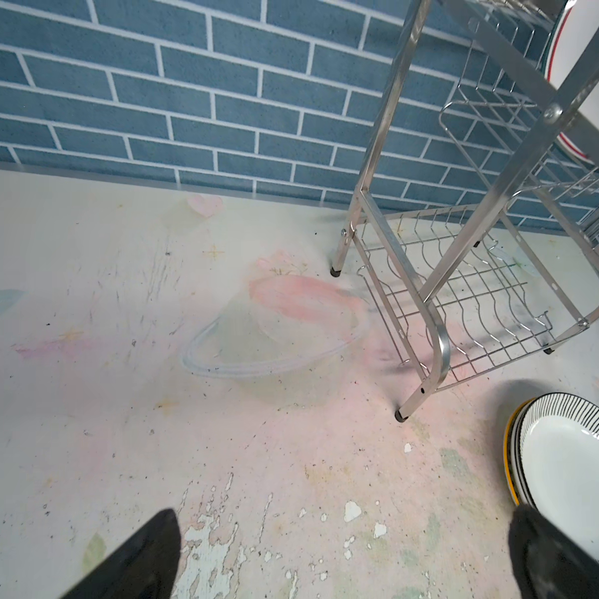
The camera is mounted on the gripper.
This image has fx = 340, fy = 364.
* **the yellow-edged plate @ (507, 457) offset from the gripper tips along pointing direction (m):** 0.231
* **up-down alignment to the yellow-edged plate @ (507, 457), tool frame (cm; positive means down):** +23.4
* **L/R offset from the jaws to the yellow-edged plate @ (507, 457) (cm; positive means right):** +19.8
